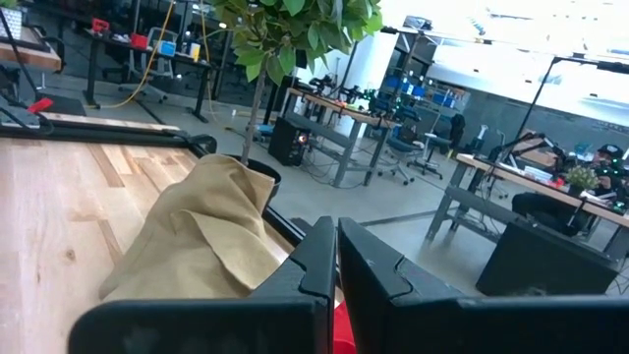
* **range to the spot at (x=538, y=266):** 2.1m.
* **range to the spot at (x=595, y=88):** 3.9m.
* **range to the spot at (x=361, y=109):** 3.6m.
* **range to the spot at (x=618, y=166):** 2.4m.
